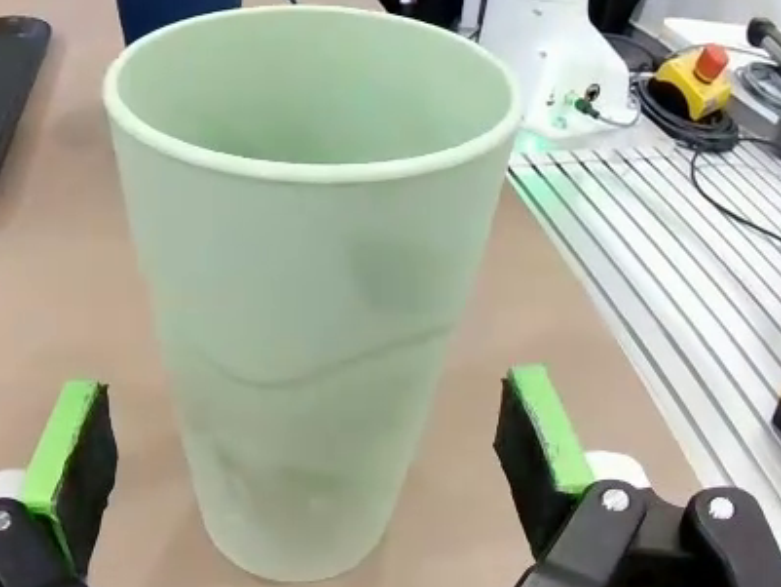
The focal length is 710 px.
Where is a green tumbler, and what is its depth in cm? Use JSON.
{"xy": [302, 279], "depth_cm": 11.9}
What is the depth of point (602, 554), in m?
0.08
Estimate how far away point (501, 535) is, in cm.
21.5
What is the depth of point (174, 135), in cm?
17.0
